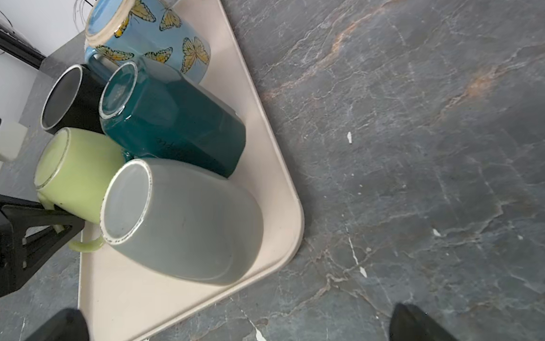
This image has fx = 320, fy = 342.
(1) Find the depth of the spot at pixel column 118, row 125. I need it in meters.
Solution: 0.218 meters
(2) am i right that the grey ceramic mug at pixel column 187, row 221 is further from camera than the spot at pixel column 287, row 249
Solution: No
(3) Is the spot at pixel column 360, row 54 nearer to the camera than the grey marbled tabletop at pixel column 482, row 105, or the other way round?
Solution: The grey marbled tabletop at pixel column 482, row 105
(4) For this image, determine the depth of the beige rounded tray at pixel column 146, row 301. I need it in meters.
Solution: 0.299 meters
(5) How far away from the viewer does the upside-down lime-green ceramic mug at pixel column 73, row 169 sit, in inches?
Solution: 10.4 inches
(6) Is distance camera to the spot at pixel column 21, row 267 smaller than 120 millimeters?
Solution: No
